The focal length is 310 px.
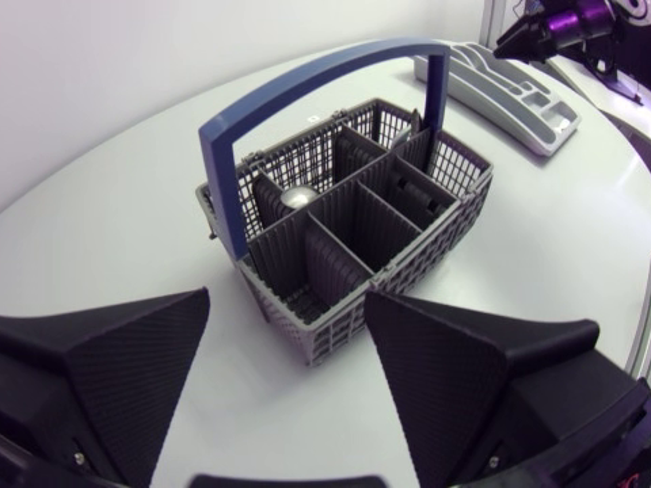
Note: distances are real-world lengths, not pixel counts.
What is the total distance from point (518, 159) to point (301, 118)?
0.379 meters

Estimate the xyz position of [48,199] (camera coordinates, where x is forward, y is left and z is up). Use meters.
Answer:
(0.399, 0.517, 0.073)

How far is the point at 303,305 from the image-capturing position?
28.8 cm

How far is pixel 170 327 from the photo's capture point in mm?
74

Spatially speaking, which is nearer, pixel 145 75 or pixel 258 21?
pixel 145 75

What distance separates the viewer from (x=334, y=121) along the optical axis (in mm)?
283

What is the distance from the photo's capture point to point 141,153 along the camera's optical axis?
453 millimetres

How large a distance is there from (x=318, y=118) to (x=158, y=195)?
0.287m

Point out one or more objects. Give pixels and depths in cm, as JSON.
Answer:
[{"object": "spoon bowl", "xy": [300, 199], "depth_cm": 23.2}, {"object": "basket", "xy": [347, 224], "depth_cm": 27.1}]

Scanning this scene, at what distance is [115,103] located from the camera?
1.538 feet

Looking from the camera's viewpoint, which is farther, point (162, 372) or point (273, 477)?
point (273, 477)

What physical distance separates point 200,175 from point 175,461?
0.373 metres

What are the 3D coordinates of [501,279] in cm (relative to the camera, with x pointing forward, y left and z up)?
(30.9, -20.1, -4.4)

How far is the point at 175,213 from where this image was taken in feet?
1.223

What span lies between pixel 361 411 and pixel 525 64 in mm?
1066

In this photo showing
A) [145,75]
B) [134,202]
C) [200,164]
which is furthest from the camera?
[145,75]

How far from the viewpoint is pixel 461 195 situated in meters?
0.217

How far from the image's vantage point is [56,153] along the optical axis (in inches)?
17.10
